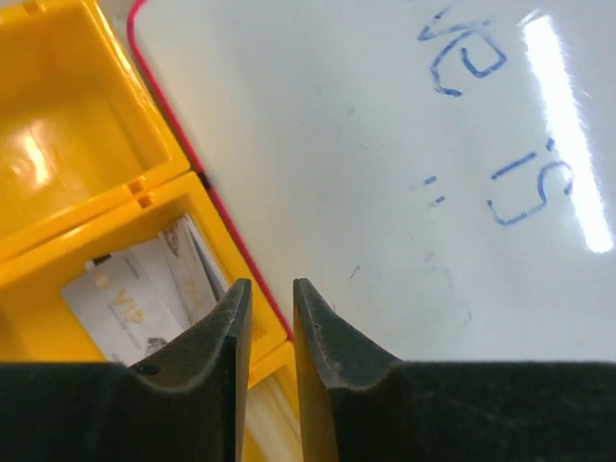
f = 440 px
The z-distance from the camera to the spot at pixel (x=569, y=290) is 26.4 centimetres.
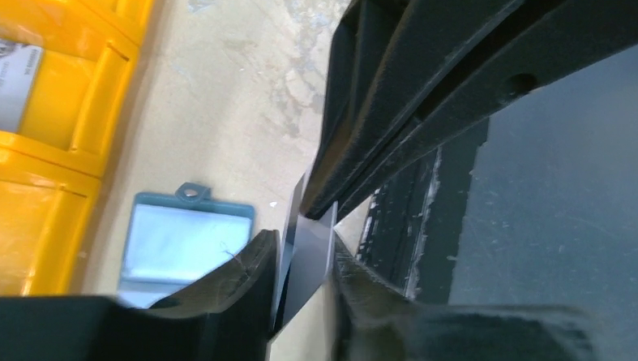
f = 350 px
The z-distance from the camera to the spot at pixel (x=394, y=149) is 10.7 centimetres.
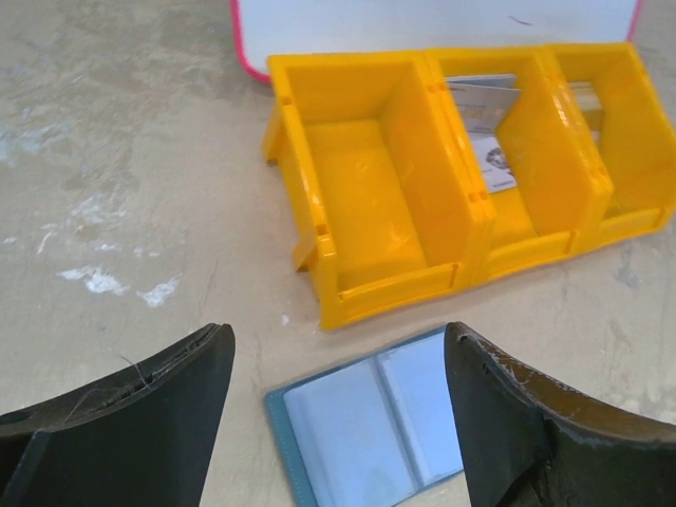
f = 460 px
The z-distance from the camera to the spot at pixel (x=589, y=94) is 44.4 centimetres.
